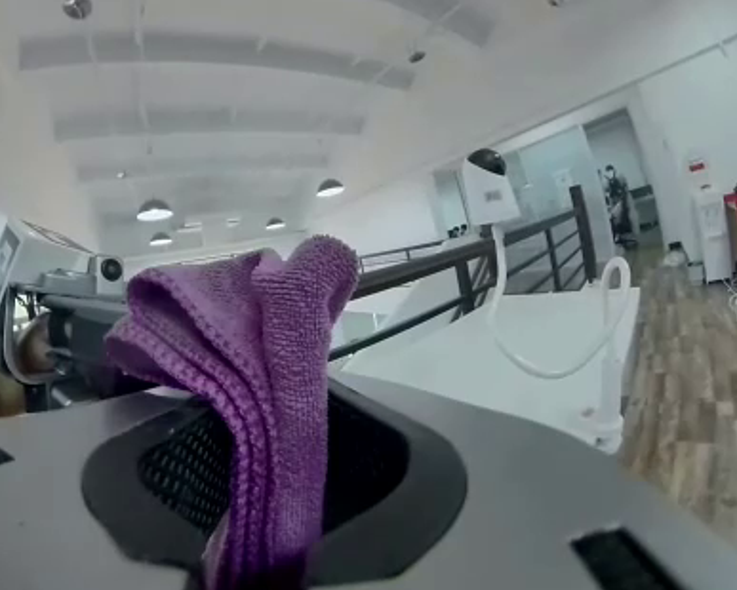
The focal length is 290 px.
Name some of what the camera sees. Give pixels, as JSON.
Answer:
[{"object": "cloth", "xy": [254, 324]}]

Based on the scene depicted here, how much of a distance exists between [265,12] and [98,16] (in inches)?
70.67

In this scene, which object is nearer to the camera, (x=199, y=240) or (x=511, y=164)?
(x=511, y=164)

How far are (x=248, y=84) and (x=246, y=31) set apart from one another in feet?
3.300

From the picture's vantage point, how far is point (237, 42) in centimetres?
231.6

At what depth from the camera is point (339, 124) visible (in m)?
5.084

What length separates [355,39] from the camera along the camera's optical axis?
2885 millimetres

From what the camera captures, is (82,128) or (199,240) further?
(199,240)

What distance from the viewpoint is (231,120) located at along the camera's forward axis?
3.752 m

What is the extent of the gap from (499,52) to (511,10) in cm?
62.7

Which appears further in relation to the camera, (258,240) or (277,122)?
(258,240)

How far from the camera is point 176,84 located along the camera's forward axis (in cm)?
252.4

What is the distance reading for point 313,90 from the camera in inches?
148.72

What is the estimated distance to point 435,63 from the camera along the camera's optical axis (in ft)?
13.041

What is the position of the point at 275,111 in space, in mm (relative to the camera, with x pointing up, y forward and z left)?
(3071, 3992, 1436)

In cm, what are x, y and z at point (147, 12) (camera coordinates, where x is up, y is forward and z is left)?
(269.6, 134.6, 195.7)

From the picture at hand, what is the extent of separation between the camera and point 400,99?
477.9cm

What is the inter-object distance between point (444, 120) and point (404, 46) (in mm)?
1456
